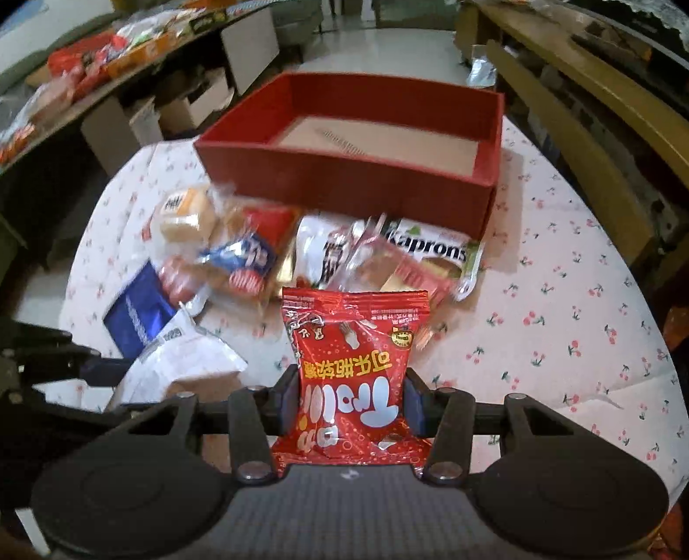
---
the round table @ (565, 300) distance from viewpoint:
22.1cm
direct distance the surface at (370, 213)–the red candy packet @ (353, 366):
17.6cm
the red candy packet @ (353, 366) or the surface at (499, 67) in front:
The red candy packet @ (353, 366)
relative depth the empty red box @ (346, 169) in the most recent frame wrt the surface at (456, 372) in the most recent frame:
4.4cm
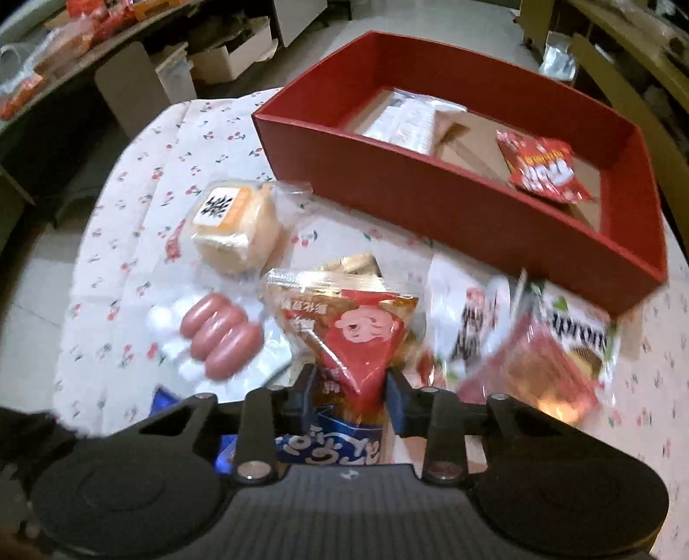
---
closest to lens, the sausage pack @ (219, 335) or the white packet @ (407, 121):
The sausage pack
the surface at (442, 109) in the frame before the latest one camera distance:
33.8cm
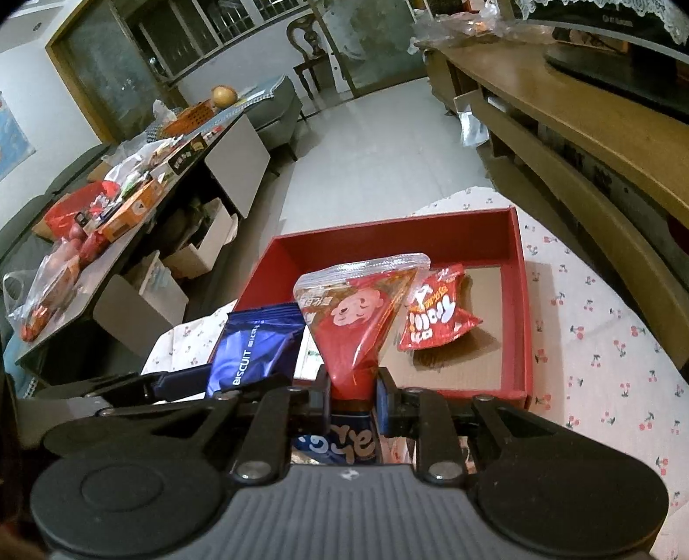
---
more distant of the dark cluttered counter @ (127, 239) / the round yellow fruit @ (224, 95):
The round yellow fruit
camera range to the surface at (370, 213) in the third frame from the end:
27.9cm
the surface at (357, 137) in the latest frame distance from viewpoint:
156.3cm
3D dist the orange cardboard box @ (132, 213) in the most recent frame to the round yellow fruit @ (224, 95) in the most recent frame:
129.7cm
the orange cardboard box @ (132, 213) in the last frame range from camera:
61.7cm
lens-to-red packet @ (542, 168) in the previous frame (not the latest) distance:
22.0cm
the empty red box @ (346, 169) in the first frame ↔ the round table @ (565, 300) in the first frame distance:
20.6cm
